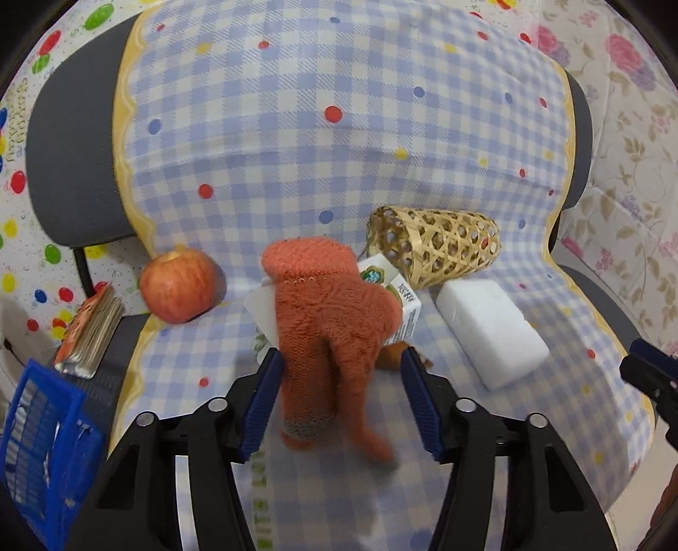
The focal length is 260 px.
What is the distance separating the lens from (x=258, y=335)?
21.6 centimetres

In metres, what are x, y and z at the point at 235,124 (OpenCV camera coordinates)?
(-0.086, -0.134, 0.170)

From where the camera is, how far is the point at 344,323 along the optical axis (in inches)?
5.08

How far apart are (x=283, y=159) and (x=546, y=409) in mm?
310

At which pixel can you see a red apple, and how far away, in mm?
[180,286], 201 mm

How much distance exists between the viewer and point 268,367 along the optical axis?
0.101 metres

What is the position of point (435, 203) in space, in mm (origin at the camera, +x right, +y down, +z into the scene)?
(102, -93, 261)

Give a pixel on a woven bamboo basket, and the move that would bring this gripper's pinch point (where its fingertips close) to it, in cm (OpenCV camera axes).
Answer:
(440,248), offset (8.4, -6.9, 7.8)

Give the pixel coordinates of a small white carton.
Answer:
(406, 304)

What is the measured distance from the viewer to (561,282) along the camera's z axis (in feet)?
0.959

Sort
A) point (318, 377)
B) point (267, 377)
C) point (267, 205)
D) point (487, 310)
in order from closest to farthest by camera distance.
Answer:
point (267, 377) → point (318, 377) → point (487, 310) → point (267, 205)

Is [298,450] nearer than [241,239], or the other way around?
[298,450]

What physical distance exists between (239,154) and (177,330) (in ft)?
0.569

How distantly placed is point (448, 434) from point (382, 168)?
223 millimetres

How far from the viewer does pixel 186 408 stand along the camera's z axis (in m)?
0.160

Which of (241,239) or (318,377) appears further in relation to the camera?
(241,239)

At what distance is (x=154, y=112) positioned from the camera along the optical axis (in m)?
0.144

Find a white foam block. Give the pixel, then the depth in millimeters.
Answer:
(491,333), 175 millimeters

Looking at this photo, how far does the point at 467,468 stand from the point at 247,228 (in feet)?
0.796

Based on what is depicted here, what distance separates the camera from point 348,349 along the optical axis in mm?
121

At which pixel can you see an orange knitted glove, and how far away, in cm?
[334, 334], 12.5 cm

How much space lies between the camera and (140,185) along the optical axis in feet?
0.577

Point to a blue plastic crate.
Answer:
(38, 444)
